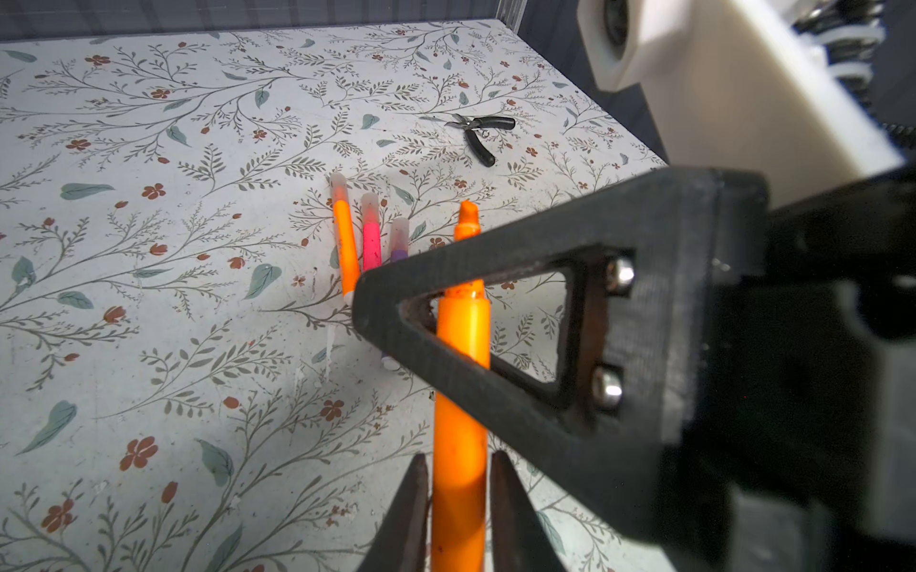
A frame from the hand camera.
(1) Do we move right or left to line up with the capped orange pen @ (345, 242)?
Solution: Left.
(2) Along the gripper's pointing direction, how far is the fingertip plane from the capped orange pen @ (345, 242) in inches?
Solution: 8 inches.
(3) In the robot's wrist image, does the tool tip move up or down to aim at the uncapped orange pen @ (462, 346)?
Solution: Up.
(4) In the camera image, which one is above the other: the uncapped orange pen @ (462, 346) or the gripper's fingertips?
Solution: The uncapped orange pen @ (462, 346).
